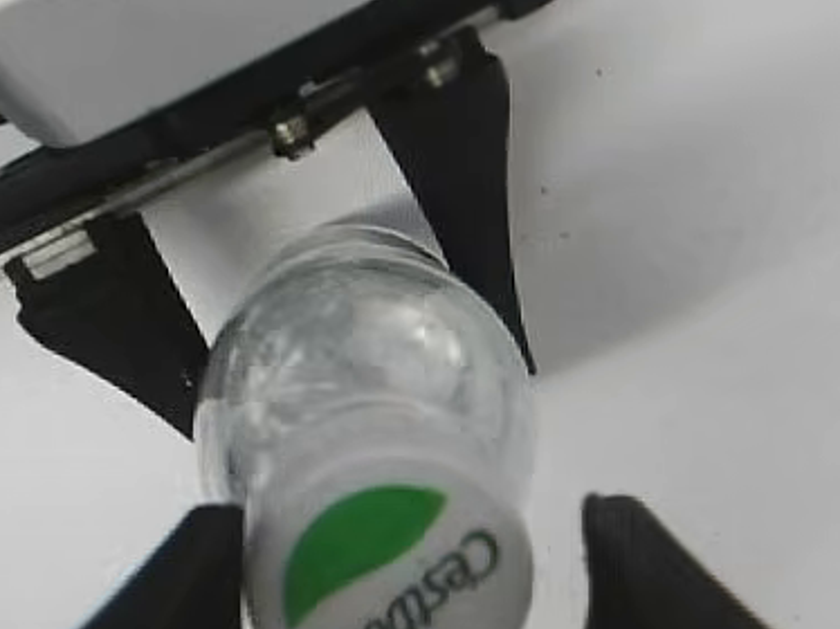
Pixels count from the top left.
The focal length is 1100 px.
- Which direction and how far sideways to align the fingertips with the white cap near (x=385, y=596)?
- 0.4cm to the left.
